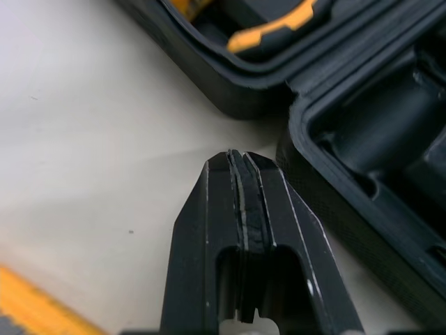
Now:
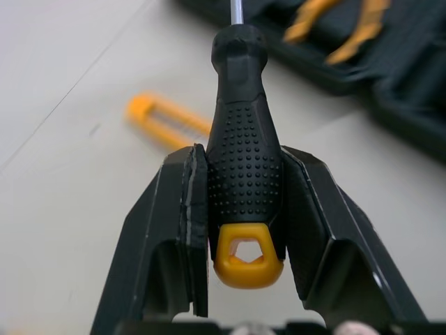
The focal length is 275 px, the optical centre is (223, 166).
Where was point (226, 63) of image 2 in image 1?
moved
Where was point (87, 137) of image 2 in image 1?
out of view
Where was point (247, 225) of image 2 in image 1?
moved
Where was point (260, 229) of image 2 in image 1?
moved
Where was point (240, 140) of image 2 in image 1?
moved
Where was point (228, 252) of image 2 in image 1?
moved
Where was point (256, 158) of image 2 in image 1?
moved
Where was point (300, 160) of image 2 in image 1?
on the gripper
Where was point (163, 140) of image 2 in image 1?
out of view
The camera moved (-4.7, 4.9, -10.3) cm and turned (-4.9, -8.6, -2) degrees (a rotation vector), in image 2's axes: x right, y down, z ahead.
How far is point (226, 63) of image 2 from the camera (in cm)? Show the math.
Same point in image 1: it moved, so can't triangulate
Depth ~ 9.4 cm
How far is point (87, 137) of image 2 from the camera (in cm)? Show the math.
Same point in image 1: out of view, so can't triangulate
Depth ~ 23.4 cm
